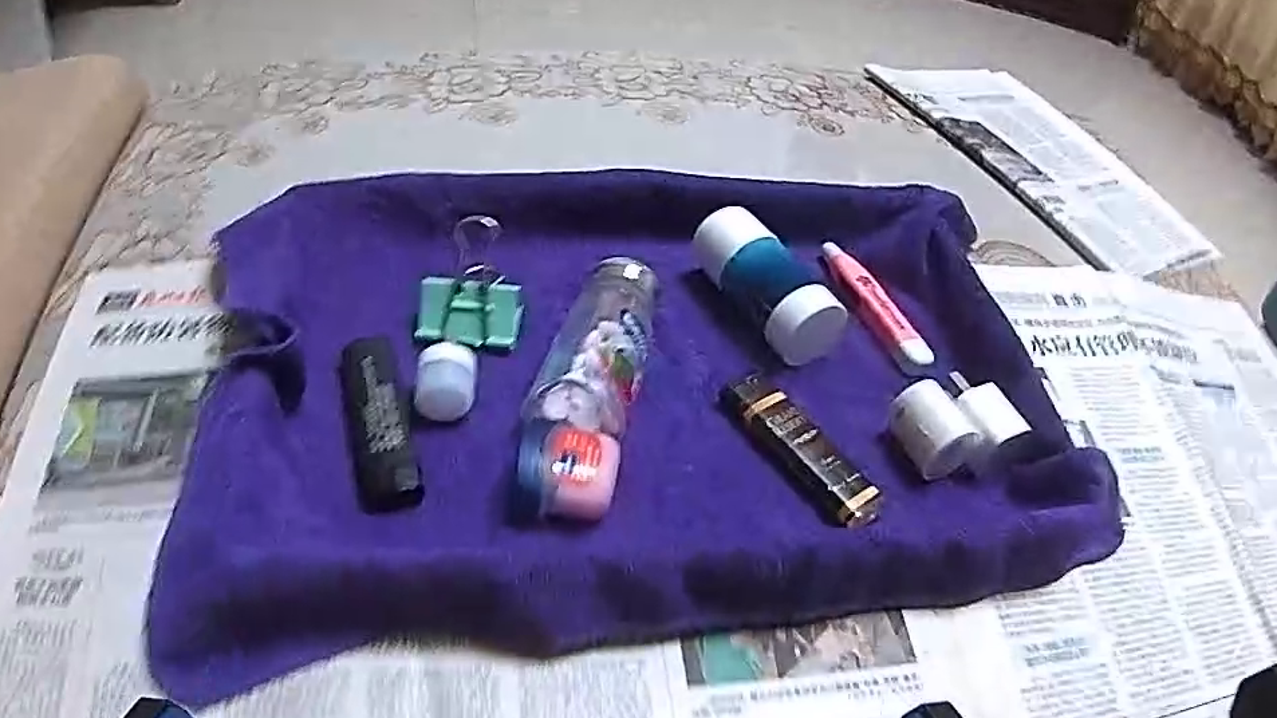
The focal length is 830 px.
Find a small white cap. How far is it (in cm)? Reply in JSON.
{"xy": [442, 391], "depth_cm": 31.2}
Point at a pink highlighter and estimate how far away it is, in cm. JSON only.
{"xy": [844, 269], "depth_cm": 38.1}
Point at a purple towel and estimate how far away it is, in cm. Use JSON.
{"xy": [272, 567], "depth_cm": 24.5}
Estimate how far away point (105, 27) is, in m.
1.558
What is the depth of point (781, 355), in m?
0.342
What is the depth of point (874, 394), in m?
0.344
